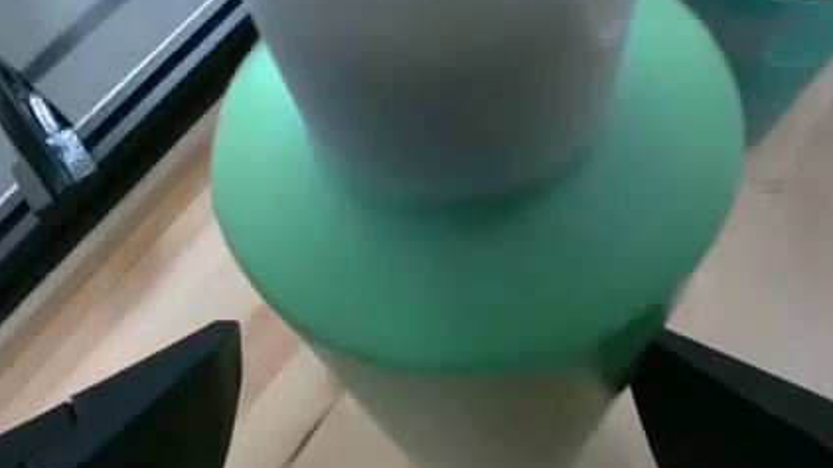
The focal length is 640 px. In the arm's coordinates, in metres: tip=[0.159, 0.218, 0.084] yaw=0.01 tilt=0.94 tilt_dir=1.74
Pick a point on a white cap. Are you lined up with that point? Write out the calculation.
White cap: pixel (441, 42)
Going straight down, the gripper lands at: (440, 365)
Offset right in the picture ≈ 0.011 m
Offset up in the picture ≈ -0.008 m (measured parallel to the ground, though from here the point appears above the landing spot)
Picture right, in the arm's axes = (cos(yaw), sin(yaw)) = (cos(0.01), sin(0.01)) = (1.000, 0.010)
Picture up, in the arm's axes = (-sin(yaw), cos(yaw)) = (-0.010, 1.000)
Move = offset right × picture right + offset up × picture up = 0.011 × (1.000, 0.010) + (-0.008) × (-0.010, 1.000) = (0.011, -0.008) m
Goal = tip + move = (0.159, 0.218) + (0.011, -0.008) = (0.170, 0.210) m
Length of the move = √(0.011² + (-0.008)²) = 0.014 m
Lined up (within 0.02 m)? 0.014 < 0.02, so yes
